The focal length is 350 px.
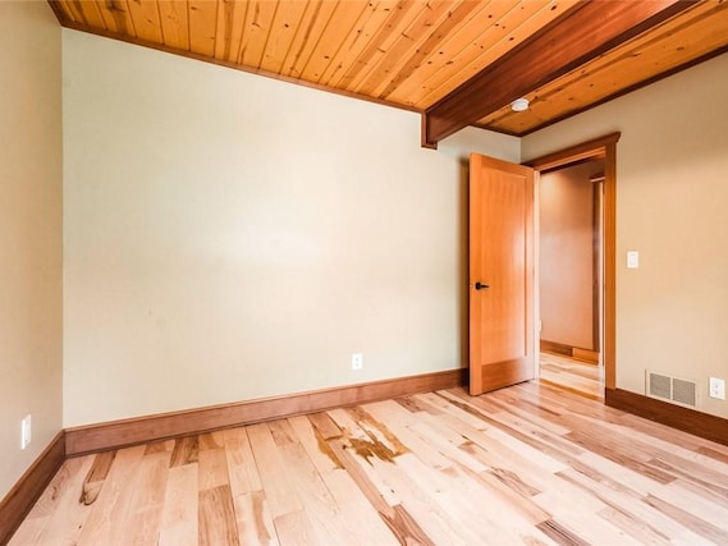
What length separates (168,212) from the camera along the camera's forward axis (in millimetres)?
2163

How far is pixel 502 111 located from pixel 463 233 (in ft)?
3.56

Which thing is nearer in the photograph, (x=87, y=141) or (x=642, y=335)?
(x=87, y=141)

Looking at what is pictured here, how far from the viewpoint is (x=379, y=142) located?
109 inches

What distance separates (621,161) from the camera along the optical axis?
2.56 meters

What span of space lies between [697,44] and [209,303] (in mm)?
3347

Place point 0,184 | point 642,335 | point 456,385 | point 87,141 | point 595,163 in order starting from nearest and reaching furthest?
1. point 0,184
2. point 87,141
3. point 642,335
4. point 456,385
5. point 595,163

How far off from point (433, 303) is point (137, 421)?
7.28 feet

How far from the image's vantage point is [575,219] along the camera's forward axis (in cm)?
407

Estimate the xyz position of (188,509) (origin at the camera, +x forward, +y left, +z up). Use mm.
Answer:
(1536, 752, -1023)

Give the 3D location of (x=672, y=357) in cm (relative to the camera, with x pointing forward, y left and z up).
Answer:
(226, -209, -57)

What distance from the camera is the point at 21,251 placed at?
152 centimetres

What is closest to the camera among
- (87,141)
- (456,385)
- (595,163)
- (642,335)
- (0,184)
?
(0,184)

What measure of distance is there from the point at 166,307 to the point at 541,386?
3.04 meters

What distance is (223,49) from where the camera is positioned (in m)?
2.16

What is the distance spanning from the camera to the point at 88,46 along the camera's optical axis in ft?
6.60

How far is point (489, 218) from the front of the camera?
2.93 metres

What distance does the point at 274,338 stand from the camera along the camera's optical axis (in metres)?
2.43

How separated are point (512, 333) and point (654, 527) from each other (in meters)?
1.82

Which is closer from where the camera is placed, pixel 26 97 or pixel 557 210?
pixel 26 97

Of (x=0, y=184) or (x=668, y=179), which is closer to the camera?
(x=0, y=184)

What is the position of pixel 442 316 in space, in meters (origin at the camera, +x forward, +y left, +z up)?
(3.06, -0.70, -0.39)

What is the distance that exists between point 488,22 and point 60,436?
10.4 ft
